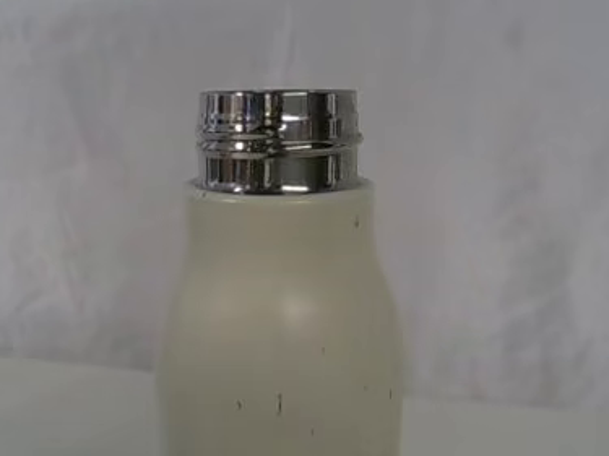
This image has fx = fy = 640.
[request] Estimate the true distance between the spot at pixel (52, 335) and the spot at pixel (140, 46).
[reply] approx. 281mm
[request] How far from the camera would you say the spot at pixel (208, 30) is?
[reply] approx. 512mm
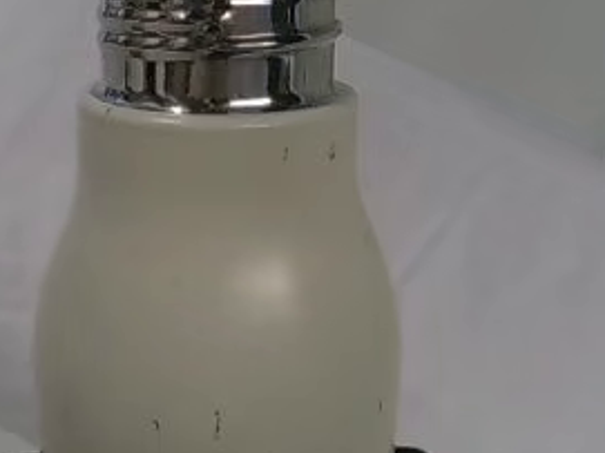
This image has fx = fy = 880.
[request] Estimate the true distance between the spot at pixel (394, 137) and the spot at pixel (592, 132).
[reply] approx. 265mm
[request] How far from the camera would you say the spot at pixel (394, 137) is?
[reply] approx. 537mm
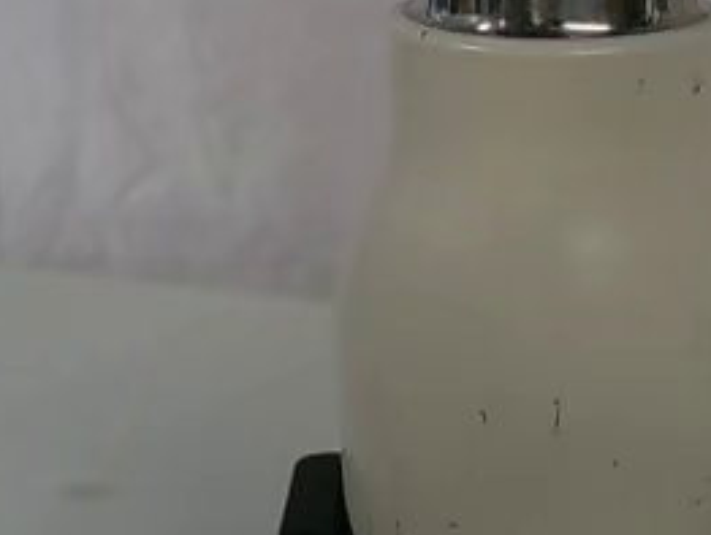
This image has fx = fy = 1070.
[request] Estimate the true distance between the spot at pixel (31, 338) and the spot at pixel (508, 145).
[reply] approx. 441mm
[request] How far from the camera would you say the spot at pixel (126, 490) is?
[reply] approx. 414mm
